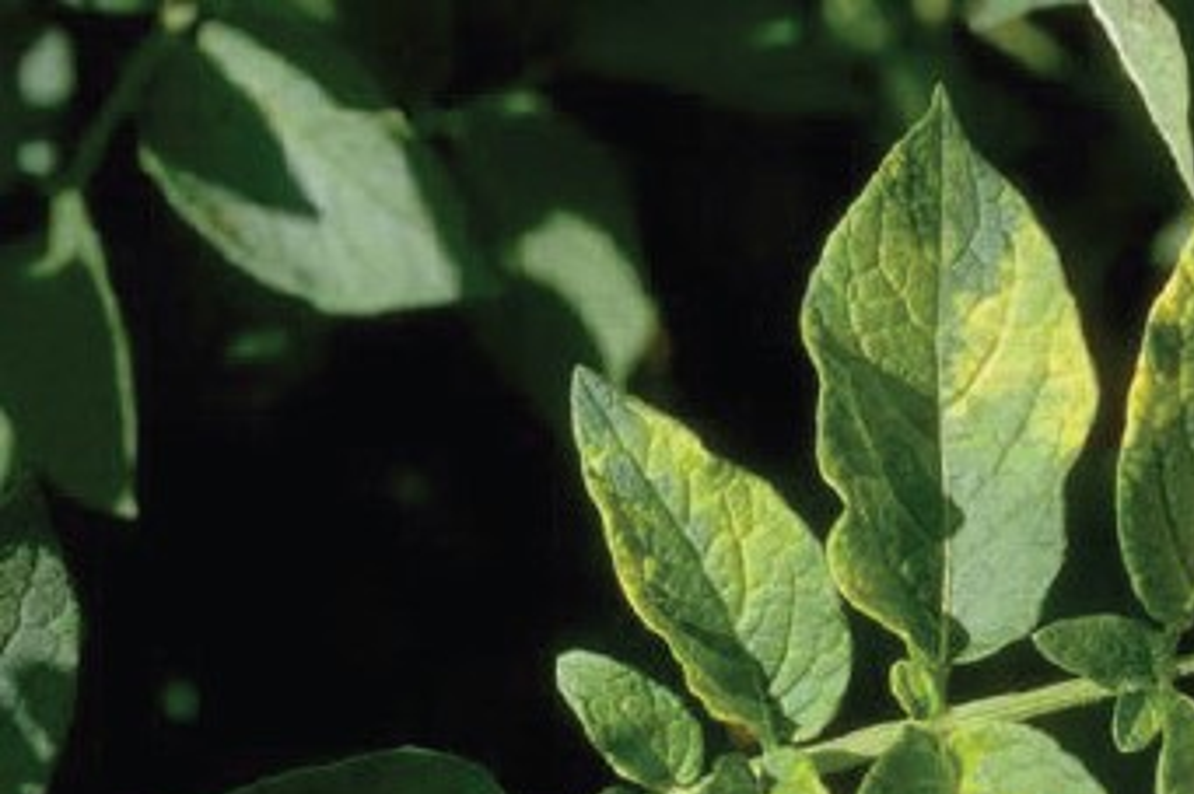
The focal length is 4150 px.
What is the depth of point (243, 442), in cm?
64.9
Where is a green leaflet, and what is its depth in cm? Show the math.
Pixel: (950, 397)
Opposite edges: (936, 103), (957, 655)
Apparent size = sqrt((957 - 936)^2 + (655 - 103)^2) = 552 px
Actual size ≈ 6.2 cm
Distance from the camera = focal length * actual size / apparent size = 4150 * 6.2 / 552 = 46.6 cm
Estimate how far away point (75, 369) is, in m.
0.564
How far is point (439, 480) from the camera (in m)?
0.666
